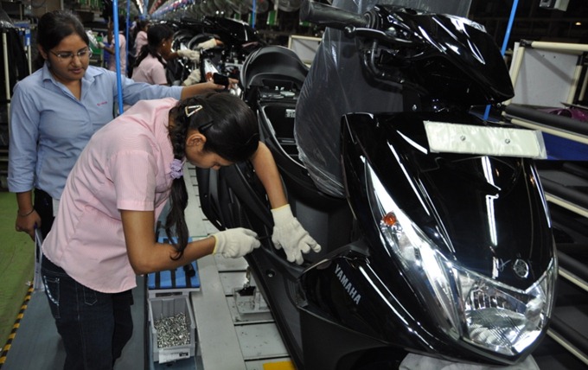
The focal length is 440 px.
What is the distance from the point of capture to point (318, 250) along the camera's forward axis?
1580 mm

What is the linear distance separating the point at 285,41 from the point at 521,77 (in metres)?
7.95

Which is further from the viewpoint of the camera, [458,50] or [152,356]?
[152,356]

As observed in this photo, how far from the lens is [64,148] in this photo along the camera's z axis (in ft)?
5.99

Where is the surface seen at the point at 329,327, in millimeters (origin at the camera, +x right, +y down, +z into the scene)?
(99, 404, 1244)

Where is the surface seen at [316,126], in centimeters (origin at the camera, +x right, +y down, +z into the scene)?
(9, -23, 172)

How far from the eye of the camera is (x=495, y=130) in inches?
47.3

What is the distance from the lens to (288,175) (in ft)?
6.12

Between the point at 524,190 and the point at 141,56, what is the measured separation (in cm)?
346

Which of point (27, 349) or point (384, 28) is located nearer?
point (384, 28)

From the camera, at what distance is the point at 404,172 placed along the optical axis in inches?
45.2

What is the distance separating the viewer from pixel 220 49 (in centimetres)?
452

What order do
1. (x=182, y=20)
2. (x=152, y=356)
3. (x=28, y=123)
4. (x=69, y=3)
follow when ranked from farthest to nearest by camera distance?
(x=69, y=3) → (x=182, y=20) → (x=152, y=356) → (x=28, y=123)

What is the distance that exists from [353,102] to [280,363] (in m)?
1.23

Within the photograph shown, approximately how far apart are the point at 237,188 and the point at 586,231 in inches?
66.0

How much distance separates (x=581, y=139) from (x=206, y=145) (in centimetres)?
160

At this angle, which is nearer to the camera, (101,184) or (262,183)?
(101,184)

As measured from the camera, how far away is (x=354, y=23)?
1.22 metres

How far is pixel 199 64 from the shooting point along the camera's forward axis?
4547mm

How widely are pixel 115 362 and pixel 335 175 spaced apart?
1313 mm

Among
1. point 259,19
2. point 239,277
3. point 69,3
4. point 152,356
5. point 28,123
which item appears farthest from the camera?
point 259,19

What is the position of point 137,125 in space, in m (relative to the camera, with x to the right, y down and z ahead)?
(-0.43, -0.16, 1.19)

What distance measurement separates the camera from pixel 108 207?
4.26 ft
